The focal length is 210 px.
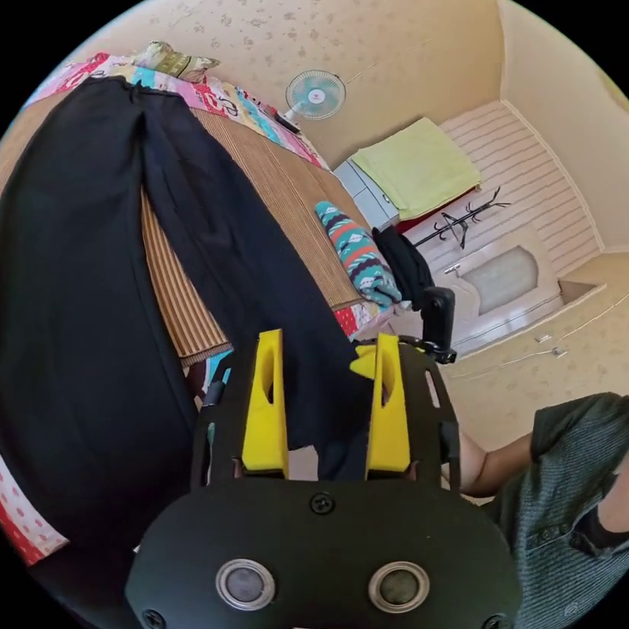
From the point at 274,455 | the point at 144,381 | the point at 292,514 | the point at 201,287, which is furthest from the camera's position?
the point at 201,287

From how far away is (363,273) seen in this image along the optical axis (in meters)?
0.588

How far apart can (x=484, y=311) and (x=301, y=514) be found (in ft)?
8.600

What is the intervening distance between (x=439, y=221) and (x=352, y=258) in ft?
6.311

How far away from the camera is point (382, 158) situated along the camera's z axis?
5.792 feet

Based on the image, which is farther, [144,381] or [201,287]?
[201,287]

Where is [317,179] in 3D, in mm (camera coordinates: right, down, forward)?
(2, -625, 893)

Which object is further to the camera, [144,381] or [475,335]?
[475,335]

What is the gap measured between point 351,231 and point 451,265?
191.8 centimetres

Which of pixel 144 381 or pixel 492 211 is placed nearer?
pixel 144 381

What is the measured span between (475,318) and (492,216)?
3.748ft

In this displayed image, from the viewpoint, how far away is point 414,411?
0.071m

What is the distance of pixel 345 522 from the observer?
3.6cm

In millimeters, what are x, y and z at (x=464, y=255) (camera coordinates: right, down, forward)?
(1562, -669, 1870)

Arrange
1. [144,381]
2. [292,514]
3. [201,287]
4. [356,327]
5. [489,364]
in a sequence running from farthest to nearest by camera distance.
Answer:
[489,364]
[356,327]
[201,287]
[144,381]
[292,514]

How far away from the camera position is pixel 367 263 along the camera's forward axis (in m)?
0.589

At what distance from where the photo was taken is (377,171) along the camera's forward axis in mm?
1798

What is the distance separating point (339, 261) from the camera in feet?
2.075

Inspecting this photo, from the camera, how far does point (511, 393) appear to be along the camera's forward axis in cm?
69.7

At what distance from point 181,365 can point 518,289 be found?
273.9cm

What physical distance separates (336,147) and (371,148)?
1.222ft

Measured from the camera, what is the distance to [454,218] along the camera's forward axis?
1778 mm

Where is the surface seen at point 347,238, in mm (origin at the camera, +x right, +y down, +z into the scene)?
(96, -231, 621)
